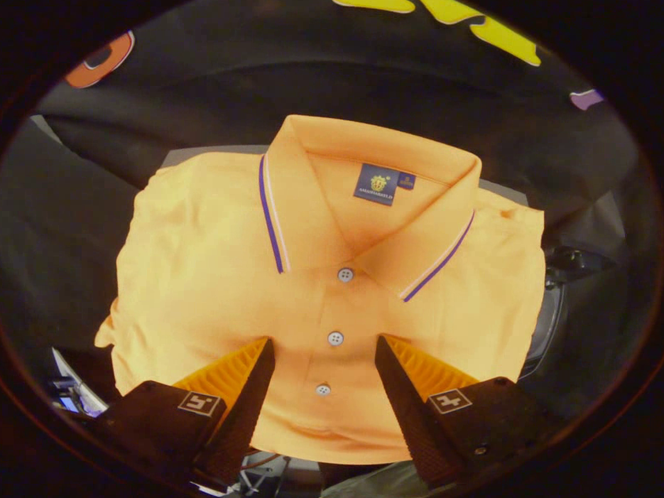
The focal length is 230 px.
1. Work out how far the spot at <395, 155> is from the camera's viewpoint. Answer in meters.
0.155m
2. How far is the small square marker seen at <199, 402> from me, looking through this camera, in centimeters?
5.7cm
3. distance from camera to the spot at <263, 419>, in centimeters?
11.6cm
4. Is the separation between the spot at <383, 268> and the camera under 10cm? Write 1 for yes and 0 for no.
0
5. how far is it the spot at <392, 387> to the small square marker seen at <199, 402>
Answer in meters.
0.094m
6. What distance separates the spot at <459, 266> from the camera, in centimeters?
15.2cm
